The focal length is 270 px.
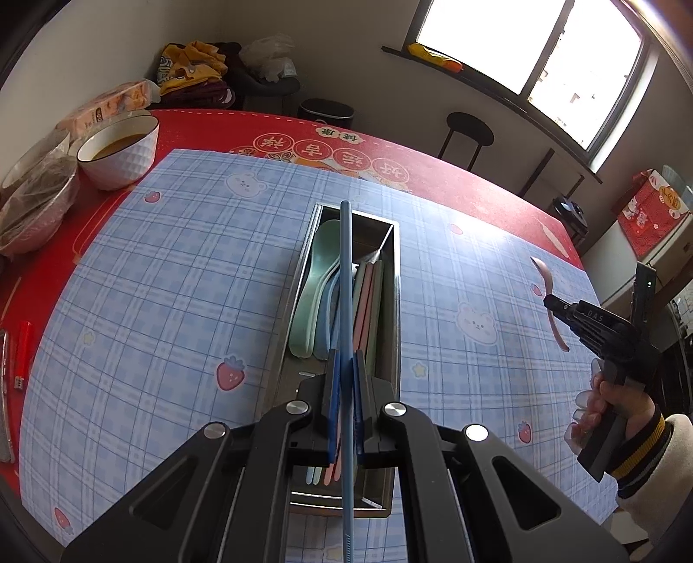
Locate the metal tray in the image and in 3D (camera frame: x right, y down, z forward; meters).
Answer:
(393, 304), at (0.043, 0.014, 0.232)

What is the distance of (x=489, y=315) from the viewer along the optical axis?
305 millimetres

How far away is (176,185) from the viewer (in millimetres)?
302

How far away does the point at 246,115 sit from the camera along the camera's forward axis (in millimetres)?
464

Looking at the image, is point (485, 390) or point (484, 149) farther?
point (484, 149)

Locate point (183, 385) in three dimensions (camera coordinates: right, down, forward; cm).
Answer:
(-13.2, 8.0, 18.0)

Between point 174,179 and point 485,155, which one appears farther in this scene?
point 485,155

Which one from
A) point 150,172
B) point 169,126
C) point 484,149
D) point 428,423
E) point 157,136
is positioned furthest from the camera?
point 484,149

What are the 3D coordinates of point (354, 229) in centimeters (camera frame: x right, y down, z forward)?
(1.1, -6.6, 29.8)

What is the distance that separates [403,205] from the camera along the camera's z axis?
1.268 feet

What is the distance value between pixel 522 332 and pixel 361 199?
0.972 feet

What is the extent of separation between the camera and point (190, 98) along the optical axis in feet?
1.665

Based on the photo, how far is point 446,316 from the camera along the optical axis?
0.942 feet

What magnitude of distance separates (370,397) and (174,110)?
0.725 meters

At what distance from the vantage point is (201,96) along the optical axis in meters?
0.526

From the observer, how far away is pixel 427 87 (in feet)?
2.959

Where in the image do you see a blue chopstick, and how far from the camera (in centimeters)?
[345,282], 14.6 centimeters

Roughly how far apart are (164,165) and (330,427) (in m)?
0.444

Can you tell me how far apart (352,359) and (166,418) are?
16.9 cm

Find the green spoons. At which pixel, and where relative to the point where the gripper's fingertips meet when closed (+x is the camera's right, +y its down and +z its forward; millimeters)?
(313,294), offset (-26, -29, 96)
